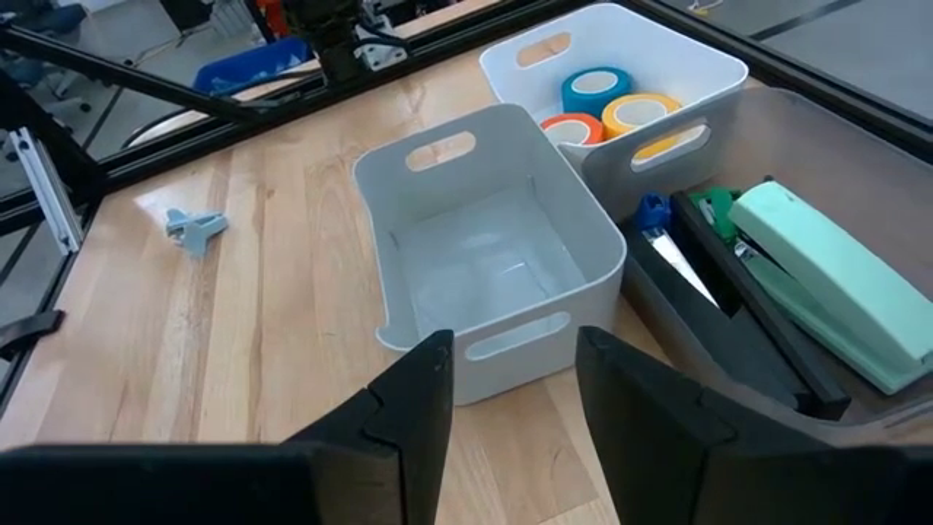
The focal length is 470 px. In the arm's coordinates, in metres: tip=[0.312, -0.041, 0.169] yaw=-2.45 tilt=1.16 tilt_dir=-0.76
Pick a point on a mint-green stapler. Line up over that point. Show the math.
Mint-green stapler: at (824, 277)
Spot straight below the gripper: below the image
Offset right in the image ~ 0.142 m
Offset up in the image ~ 0.101 m
Image right, in the arm's axes = (cos(yaw), sin(yaw)) = (cos(-2.45), sin(-2.45)) = (-0.770, -0.638)
Image up, in the arm's axes = (-sin(yaw), cos(yaw)) = (0.638, -0.770)
Move = offset right * image right + offset up * image up = 0.142 * (-0.770, -0.638) + 0.101 * (0.638, -0.770) = (-0.045, -0.168) m
Goal = tip + move = (0.312, -0.041) + (-0.045, -0.168) = (0.267, -0.209) m
Distance to move = sqrt((-0.045)**2 + (-0.168)**2) = 0.174 m
Lined up already (within 0.02 m)? 0.174 >= 0.02, so no
